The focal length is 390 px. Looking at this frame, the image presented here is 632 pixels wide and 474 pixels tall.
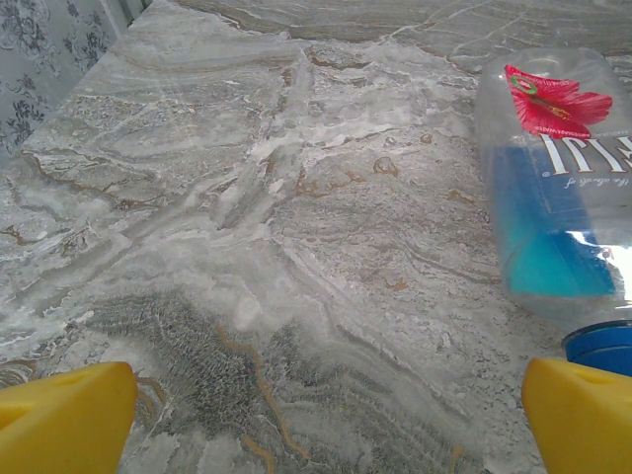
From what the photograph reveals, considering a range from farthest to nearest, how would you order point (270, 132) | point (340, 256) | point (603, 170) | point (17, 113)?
point (17, 113) > point (270, 132) > point (340, 256) > point (603, 170)

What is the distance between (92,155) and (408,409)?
229 millimetres

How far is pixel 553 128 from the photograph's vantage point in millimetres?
147

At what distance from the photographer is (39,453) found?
0.064m

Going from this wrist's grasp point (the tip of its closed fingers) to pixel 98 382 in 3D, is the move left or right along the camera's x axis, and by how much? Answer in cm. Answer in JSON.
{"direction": "left", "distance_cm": 4.8}

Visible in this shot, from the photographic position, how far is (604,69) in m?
0.176

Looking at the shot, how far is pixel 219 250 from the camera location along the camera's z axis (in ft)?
0.615

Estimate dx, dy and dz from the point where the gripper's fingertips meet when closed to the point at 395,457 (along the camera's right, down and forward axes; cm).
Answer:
(2.4, 3.9, 3.7)

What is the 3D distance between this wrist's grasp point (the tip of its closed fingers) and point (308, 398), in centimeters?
5.6

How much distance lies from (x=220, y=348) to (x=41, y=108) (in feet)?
0.999

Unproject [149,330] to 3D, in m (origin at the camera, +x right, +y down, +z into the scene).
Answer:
(-0.073, 0.039, 0.164)

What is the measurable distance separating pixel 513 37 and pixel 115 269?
0.315 meters

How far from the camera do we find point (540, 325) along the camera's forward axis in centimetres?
15.4

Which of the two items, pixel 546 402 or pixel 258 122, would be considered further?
pixel 258 122

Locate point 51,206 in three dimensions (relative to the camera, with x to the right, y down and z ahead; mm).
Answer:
(-150, -17, 213)

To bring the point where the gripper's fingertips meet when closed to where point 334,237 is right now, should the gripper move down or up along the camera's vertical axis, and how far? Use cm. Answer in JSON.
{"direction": "up", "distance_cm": 3.5}

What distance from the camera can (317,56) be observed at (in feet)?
0.953

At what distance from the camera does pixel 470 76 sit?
262mm

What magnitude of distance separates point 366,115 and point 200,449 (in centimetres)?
19.9

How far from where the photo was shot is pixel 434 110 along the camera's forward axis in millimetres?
242

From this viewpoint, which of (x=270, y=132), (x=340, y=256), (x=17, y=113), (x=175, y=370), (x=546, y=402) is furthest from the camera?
(x=17, y=113)

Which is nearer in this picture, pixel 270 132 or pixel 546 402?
pixel 546 402

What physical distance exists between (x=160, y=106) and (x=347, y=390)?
8.90 inches

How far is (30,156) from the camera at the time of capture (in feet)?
0.793

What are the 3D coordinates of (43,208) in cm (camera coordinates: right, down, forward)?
(-15.4, -1.6, 21.3)

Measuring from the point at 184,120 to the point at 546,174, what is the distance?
0.701 feet

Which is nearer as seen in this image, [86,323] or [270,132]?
[86,323]
